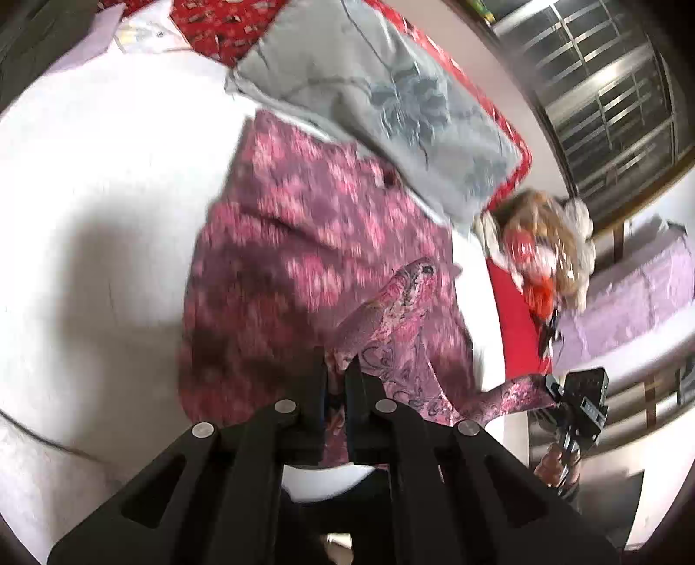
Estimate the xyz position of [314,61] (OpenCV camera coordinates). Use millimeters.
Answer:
(-36, -340, 302)

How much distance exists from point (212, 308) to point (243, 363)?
0.050 meters

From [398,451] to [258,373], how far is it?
16.6cm

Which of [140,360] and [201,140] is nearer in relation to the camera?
[140,360]

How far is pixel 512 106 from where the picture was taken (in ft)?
1.952

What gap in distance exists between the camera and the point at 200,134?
0.821 feet

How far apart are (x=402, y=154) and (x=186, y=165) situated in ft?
1.243

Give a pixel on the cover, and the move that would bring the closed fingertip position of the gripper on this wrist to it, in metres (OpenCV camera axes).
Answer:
(249, 268), offset (-0.078, -0.049, 0.097)

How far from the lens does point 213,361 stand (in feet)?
0.595

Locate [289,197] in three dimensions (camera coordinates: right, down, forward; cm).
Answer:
(-5.2, -9.4, 27.2)

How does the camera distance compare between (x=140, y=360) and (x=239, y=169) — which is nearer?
(x=140, y=360)

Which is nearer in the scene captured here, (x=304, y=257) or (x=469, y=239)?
(x=304, y=257)

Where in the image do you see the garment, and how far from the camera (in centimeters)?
[303, 243], 27.5 centimeters

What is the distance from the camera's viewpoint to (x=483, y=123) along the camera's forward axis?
0.429 meters

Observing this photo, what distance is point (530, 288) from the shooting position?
0.855m

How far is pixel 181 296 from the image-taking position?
0.609 ft

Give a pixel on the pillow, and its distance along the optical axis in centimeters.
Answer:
(391, 100), 37.7 centimeters

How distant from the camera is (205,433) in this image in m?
0.061

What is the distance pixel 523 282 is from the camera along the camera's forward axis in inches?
34.38

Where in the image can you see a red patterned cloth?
[208,21]

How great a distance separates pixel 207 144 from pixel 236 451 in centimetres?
30.9
